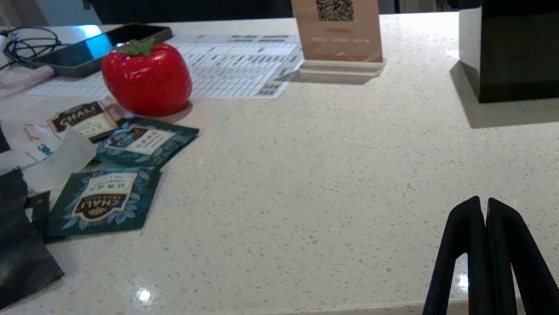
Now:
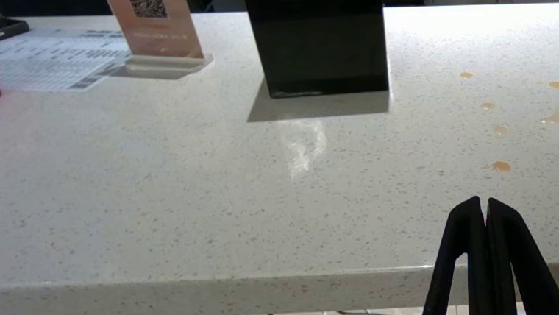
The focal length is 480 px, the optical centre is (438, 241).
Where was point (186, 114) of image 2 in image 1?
[400, 120]
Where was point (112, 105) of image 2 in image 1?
[315, 112]
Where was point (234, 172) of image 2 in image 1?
[499, 181]
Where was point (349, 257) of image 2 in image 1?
out of view
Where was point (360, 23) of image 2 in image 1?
out of view
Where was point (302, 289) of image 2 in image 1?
out of view
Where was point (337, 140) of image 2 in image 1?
out of view
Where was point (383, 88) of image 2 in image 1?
out of view
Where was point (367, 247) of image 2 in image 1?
out of view
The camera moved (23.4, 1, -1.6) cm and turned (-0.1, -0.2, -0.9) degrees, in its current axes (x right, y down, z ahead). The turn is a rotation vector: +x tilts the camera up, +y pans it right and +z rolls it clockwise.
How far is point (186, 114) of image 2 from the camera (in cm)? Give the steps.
In image 1: (400, 120)
Lens distortion: small
Corrected for the turn = (400, 120) rotated by (0.1, 0.2, 0.9) degrees = (404, 119)
Disparity in x = 404 - 186 = 218 px
Pixels from centre = 404 - 438 = -34 px
Depth = (focal length × move right - pixels from centre × move ahead) / disparity = (480 × 23.4 - (-34) × (-1.6)) / 218 = (11232 - 54.4) / 218 = 11177.6 / 218 = 51.3 cm
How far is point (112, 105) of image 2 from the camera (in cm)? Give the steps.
In image 1: (315, 112)
Lens distortion: small
Corrected for the turn = (315, 112) rotated by (0.1, 0.2, 0.9) degrees = (319, 109)
Disparity in x = 319 - 112 = 207 px
Pixels from centre = 319 - 438 = -119 px
Depth = (focal length × move right - pixels from centre × move ahead) / disparity = (480 × 23.4 - (-119) × (-1.6)) / 207 = (11232 - 190.4) / 207 = 11041.6 / 207 = 53.3 cm
